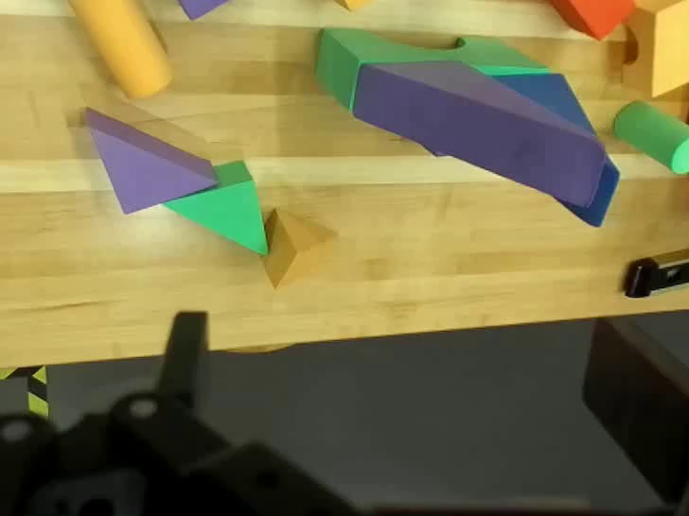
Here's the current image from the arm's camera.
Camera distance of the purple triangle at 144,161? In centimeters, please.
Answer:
The purple triangle at 144,161 sits about 48.4 centimetres away.
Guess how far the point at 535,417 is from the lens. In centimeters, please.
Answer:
The depth is 241.4 centimetres.
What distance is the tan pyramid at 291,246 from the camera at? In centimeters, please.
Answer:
Depth: 53.7 centimetres.
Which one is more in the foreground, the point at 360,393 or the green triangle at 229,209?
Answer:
The green triangle at 229,209 is nearer.
